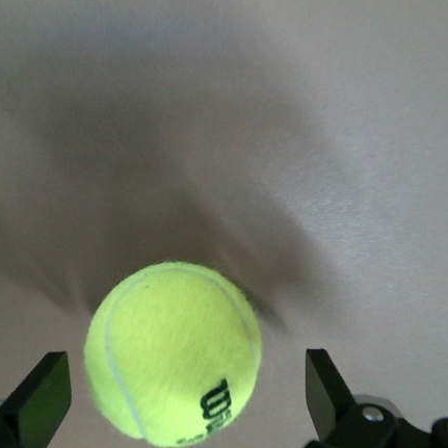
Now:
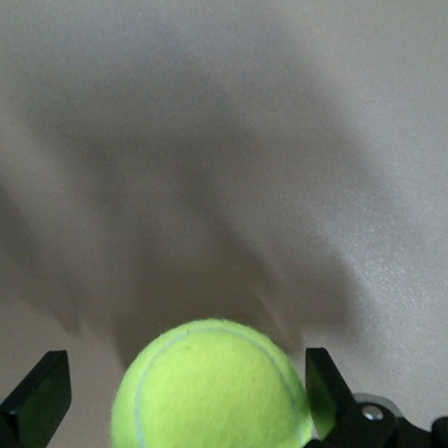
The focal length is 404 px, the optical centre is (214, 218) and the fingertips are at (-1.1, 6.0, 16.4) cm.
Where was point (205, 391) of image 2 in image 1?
[166, 319]
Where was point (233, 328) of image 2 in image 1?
[186, 267]
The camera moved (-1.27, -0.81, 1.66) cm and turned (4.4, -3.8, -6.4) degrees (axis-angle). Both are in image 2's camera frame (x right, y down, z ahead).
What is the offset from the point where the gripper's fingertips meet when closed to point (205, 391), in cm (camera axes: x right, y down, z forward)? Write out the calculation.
In image 1: (166, 319)
Lens distortion: small
Corrected for the turn = (166, 319) rotated by (-4.4, 3.8, 6.4) degrees = (179, 347)
Disparity in y = 347 - 391 = -44 px
Pixels from centre = 347 - 218 = 129 px
Depth = (focal length * move down - pixels from centre * move ahead) / disparity = (404 * (-0.81) - 129 * 1.66) / (-44) = (-327.24 - 214.14) / (-44) = -541.38 / (-44) = 12.3 cm
Right of the camera = (x - centre x) * depth / focal length = (205 - 214) * 12.3 / 404 = -0.3 cm
Down from the camera = (y - centre y) * depth / focal length = (391 - 218) * 12.3 / 404 = 5.3 cm
From the fingertips = (right, down, depth) - fingertips = (-0.3, 5.3, 12.3) - (-1.1, 6.0, 16.4) = (0.8, -0.7, -4.1) cm
Between the fingers? maybe
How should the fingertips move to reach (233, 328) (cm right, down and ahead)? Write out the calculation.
In image 1: (186, 267)
Lens distortion: small
Corrected for the turn = (186, 267) rotated by (-4.4, 3.8, 6.4) degrees = (206, 297)
Disparity in y = 297 - 328 = -31 px
Pixels from centre = 297 - 218 = 79 px
Depth = (focal length * move down - pixels from centre * move ahead) / disparity = (404 * (-0.81) - 79 * 1.66) / (-31) = (-327.24 - 131.14) / (-31) = -458.38 / (-31) = 14.8 cm
Right of the camera = (x - centre x) * depth / focal length = (233 - 214) * 14.8 / 404 = 0.7 cm
Down from the camera = (y - centre y) * depth / focal length = (328 - 218) * 14.8 / 404 = 4.0 cm
From the fingertips = (right, down, depth) - fingertips = (0.7, 4.0, 14.8) - (-1.1, 6.0, 16.4) = (1.8, -2.0, -1.6) cm
Between the fingers? no
